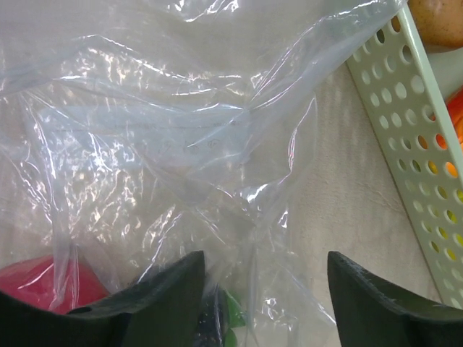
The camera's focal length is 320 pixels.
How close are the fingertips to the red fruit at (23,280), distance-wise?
The fingertips are 115 millimetres from the red fruit at (23,280).

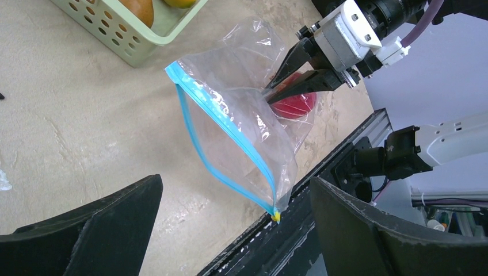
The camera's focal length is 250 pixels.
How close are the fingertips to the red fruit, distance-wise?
The fingertips are 234 millimetres from the red fruit.

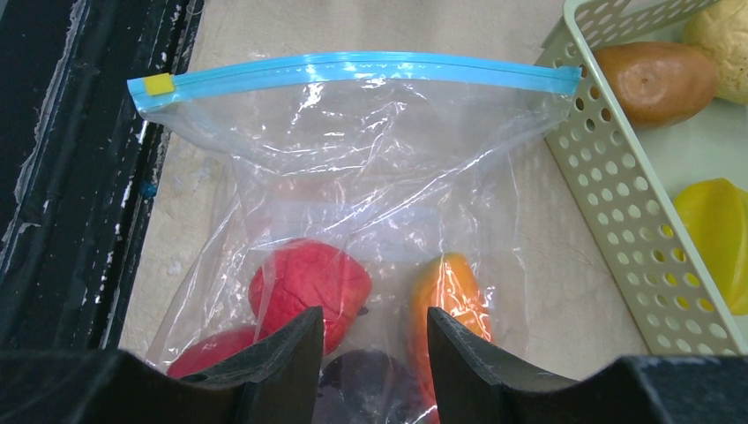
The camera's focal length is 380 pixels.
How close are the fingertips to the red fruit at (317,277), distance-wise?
The fingertips are 65 millimetres from the red fruit at (317,277).

